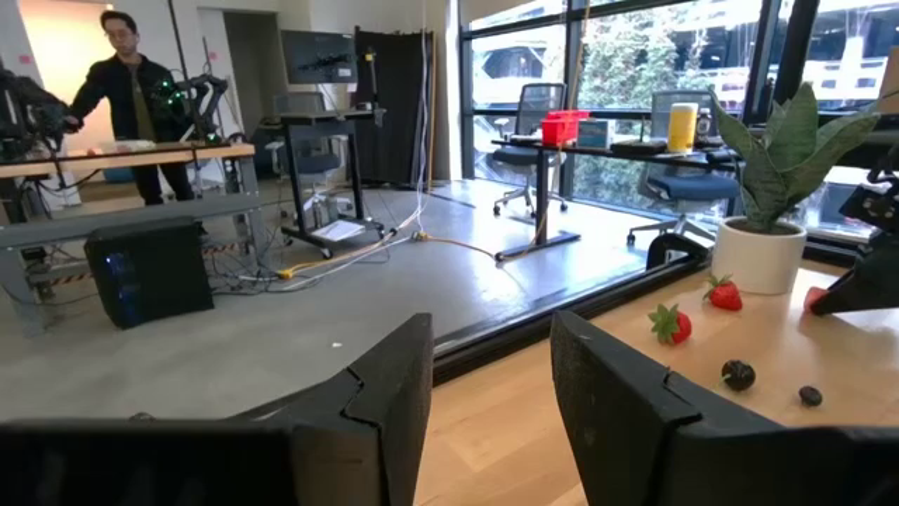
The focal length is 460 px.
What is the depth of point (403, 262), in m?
3.02
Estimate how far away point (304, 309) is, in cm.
240.8
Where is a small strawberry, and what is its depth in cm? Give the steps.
Pixel: (672, 328)
Endpoints: (657, 311), (684, 341)
Size in the image = sqrt((684 - 657)**2 + (341 - 311)**2) = 40 px
Actual size ~ 4.0 cm
Distance from the camera = focal length * actual size / size in the image = 460 * 4.0 / 40 = 46.0 cm
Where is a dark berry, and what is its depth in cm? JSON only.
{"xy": [738, 373], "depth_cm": 38.5}
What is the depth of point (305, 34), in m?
2.88
